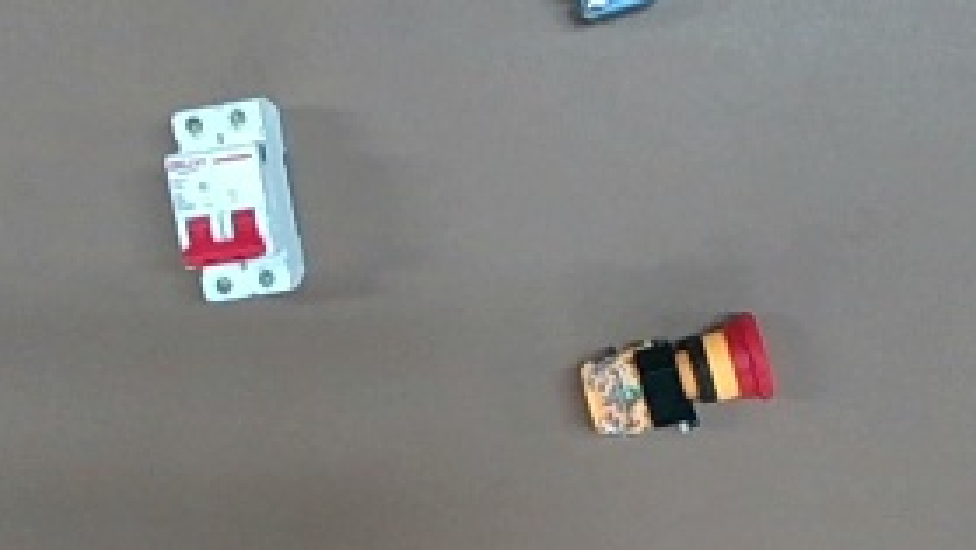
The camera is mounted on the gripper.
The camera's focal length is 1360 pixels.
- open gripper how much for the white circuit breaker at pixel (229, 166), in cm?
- about 4.7cm
